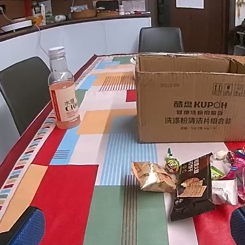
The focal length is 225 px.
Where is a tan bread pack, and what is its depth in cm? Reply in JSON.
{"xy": [152, 176], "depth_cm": 32.0}
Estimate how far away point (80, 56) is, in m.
2.106
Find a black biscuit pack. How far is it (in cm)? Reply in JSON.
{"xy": [193, 191], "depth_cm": 29.4}
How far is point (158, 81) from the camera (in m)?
0.380
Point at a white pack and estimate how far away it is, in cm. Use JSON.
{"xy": [224, 191], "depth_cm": 29.8}
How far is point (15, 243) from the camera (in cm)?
7.6
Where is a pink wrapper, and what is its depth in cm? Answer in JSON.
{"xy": [244, 171], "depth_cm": 32.4}
